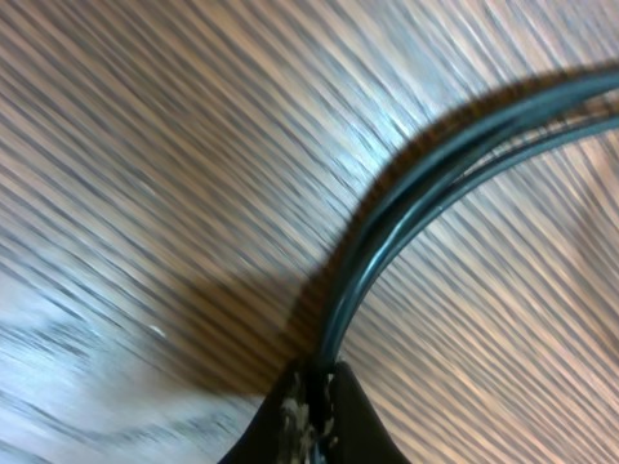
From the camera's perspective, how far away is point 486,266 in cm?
9.7

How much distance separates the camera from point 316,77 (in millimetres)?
81

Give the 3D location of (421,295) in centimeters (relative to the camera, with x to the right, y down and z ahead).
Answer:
(2.6, 1.5, 9.6)

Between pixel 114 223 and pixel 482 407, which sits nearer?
pixel 114 223

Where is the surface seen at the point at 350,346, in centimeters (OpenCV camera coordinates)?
(0.9, 2.6, 9.7)

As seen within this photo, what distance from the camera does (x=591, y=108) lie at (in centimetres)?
9.2

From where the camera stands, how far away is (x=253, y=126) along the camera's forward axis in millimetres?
81

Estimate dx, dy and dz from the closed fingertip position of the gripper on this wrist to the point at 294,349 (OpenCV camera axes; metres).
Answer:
(-0.005, -0.007, -0.001)

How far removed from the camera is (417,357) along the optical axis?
101mm

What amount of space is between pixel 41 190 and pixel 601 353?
5.43 inches

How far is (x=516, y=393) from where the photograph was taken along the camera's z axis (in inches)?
4.26

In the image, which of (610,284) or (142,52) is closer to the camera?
(142,52)

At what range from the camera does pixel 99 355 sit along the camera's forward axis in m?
0.09

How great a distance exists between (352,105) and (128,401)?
0.08 m

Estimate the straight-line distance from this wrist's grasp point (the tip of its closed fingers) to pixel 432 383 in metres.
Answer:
0.03

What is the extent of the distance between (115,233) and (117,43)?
35 mm

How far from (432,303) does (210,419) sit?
0.06 meters

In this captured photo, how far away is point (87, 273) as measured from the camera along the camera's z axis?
0.274ft

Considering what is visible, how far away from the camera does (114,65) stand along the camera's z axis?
2.95 inches

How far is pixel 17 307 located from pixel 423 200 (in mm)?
84

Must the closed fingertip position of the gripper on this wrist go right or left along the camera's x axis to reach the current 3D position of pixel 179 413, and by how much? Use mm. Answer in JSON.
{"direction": "left", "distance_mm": 31}

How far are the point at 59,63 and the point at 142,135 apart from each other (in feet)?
0.06

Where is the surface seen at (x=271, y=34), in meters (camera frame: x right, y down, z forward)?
(-0.007, -0.037, 0.078)
